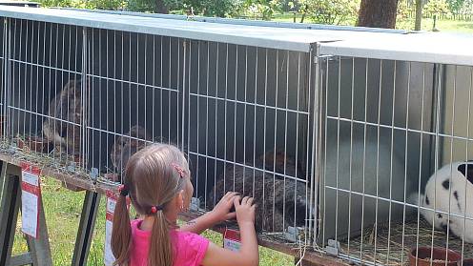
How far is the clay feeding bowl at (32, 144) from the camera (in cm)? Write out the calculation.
Opposite edges: (16, 141), (48, 146)
Actual size ~ 15.6 cm
Size in pixels = sqrt((48 - 16)**2 + (146 - 141)**2) = 32 px
Focal length ~ 810 px
Depth = focal length * actual size / size in pixels = 810 * 15.6 / 32 = 394.9 cm
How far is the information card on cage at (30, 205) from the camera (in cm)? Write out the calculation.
Opposite edges: (31, 165), (31, 237)
Actual size ~ 34.3 cm
Size in pixels = 237 - 165 = 72 px
Depth = focal length * actual size / size in pixels = 810 * 34.3 / 72 = 385.9 cm
